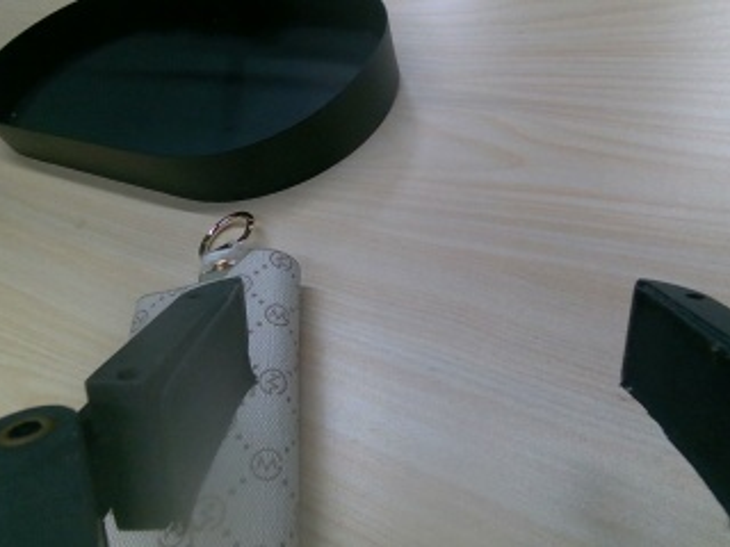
- nearer to lens (the tray at [195, 172] / the pouch at [268, 343]): the pouch
- the spot at pixel [28, 87] camera range: 366 mm
- estimated depth of the spot at pixel [439, 153]: 223 mm
- depth reading for the spot at pixel [69, 124]: 329 mm
- farther item, the spot at pixel [277, 470] vs the spot at pixel [719, 169]: the spot at pixel [719, 169]
- estimated depth of the spot at pixel [268, 99]: 281 mm
